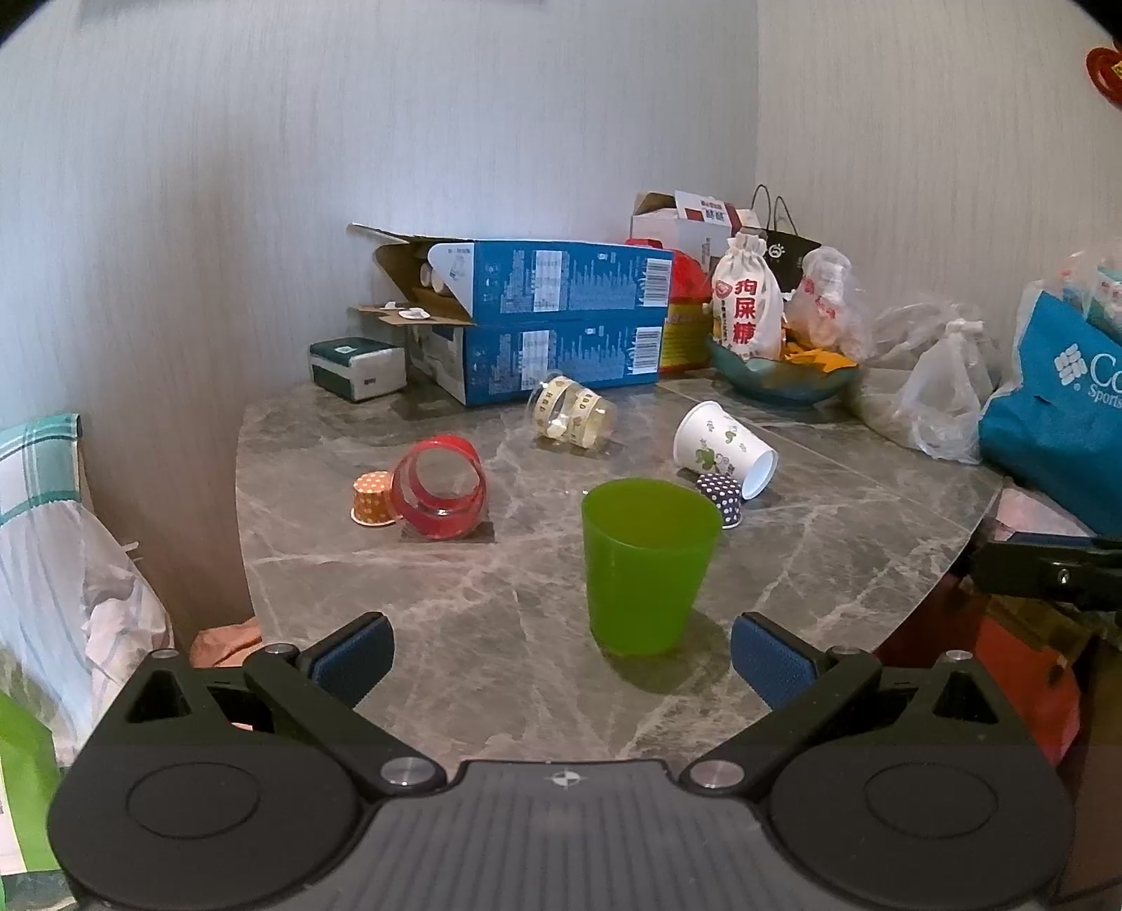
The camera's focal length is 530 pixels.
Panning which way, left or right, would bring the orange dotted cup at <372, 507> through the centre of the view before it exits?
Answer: left
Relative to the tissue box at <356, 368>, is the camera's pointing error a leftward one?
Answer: no
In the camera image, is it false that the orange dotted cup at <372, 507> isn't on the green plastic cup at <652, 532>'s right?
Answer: no
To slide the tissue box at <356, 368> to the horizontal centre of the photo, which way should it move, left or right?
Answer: right
